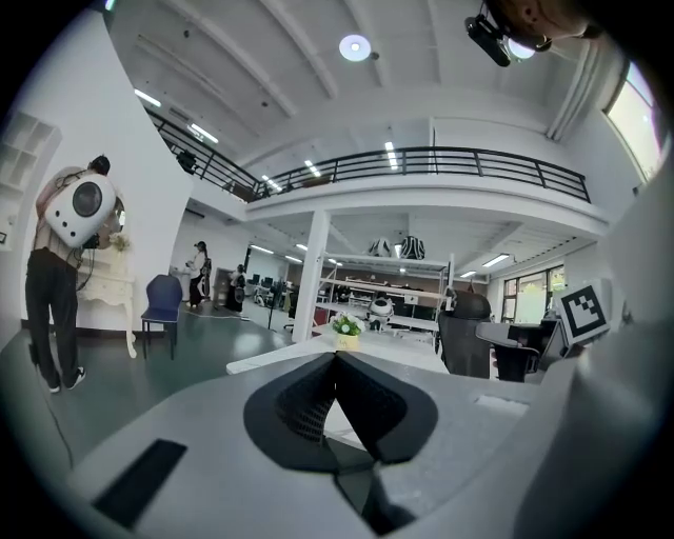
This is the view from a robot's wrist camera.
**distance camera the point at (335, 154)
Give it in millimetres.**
5495 mm.

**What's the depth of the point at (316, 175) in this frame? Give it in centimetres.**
344.1 cm.

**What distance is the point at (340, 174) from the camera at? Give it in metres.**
3.052 m.

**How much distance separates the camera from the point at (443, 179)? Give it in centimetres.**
175.3 cm.

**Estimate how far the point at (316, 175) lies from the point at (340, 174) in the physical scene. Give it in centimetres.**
72.4 cm.

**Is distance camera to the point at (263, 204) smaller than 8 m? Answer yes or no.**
Yes.

